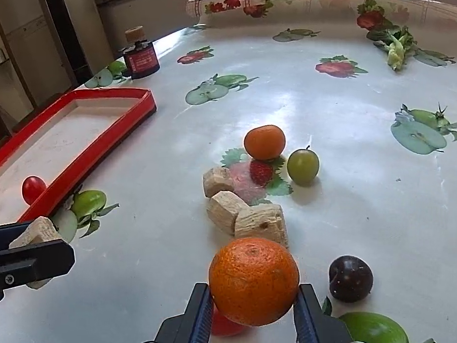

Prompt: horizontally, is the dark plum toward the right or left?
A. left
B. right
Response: B.

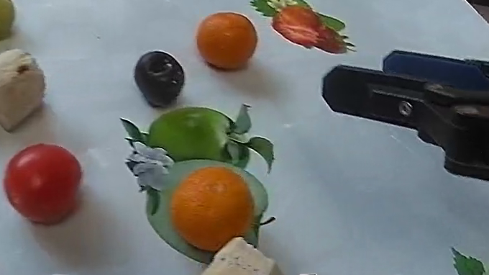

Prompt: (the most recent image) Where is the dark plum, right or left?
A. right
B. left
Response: B.

